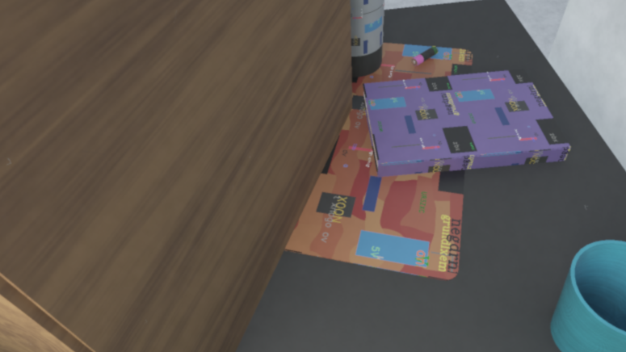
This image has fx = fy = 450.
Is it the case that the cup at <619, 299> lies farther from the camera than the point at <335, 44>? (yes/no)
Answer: No.
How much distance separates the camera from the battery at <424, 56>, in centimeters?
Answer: The z-distance from the camera to the battery at <424, 56> is 74.3 centimeters.
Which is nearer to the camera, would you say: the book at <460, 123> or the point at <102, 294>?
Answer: Of the point at <102, 294> and the book at <460, 123>, the one nearer the lens is the point at <102, 294>.
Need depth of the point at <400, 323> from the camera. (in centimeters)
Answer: The depth of the point at <400, 323> is 46.8 centimeters.
